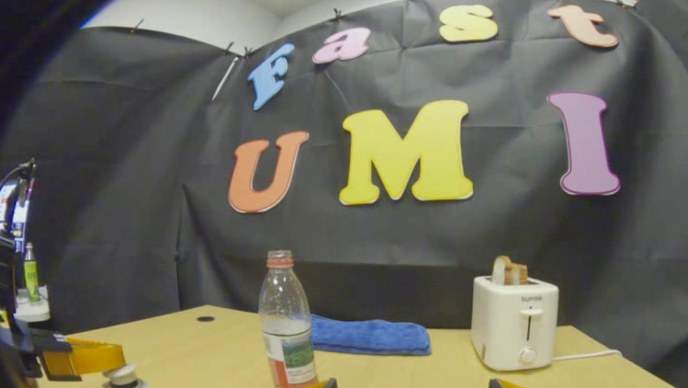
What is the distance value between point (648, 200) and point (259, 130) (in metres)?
1.19

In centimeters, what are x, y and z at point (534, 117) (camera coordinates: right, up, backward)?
(45.0, 25.6, -64.4)

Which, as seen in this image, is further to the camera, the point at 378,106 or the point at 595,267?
the point at 378,106

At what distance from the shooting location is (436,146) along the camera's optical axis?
2.445 ft

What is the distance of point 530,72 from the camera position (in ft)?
2.23

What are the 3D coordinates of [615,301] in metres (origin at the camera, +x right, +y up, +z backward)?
(0.602, -0.227, -0.432)

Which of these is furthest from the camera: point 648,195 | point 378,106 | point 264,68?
point 264,68

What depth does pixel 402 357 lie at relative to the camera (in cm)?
46.3

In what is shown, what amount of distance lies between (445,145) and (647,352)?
2.583 feet

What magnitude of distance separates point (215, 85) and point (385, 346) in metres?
1.36

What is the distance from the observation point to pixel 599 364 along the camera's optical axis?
0.962 ft

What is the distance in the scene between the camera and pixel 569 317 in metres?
0.50

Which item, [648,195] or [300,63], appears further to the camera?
[300,63]

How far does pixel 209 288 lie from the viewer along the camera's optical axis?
925 mm

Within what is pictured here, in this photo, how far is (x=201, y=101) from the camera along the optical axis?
1173 millimetres

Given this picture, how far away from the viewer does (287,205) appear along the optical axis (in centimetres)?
88.5

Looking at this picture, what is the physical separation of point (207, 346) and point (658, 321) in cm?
103.0

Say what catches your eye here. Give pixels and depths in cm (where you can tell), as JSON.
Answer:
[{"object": "small pale teapot lid", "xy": [123, 375]}, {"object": "bottle", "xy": [287, 322], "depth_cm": 31.1}]
